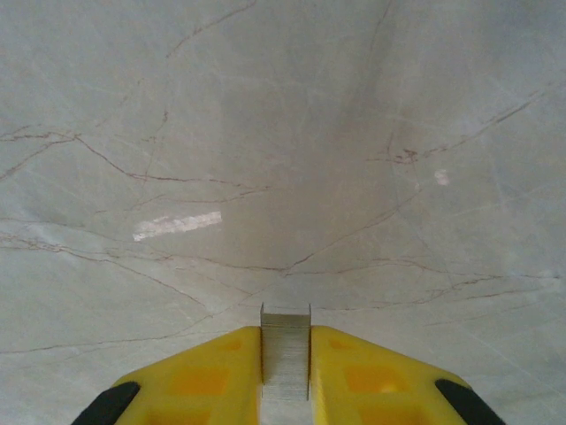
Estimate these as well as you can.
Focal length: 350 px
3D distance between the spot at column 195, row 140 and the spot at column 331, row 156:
31 millimetres
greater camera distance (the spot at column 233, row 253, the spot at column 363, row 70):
The spot at column 233, row 253
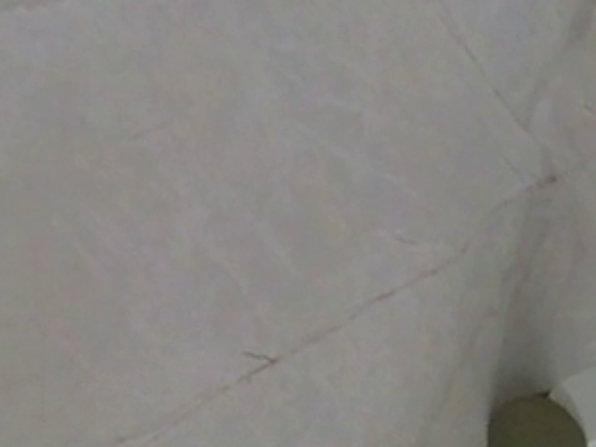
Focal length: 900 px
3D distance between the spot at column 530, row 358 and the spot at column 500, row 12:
85 millimetres
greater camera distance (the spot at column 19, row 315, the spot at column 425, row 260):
The spot at column 425, row 260
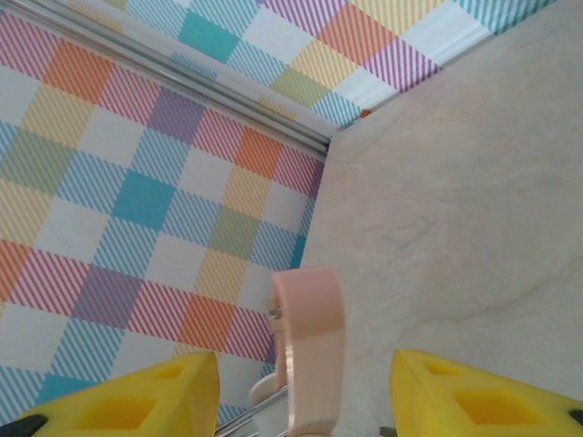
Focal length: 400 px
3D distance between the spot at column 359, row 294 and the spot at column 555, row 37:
373 millimetres
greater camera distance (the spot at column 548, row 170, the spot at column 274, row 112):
The spot at column 274, row 112
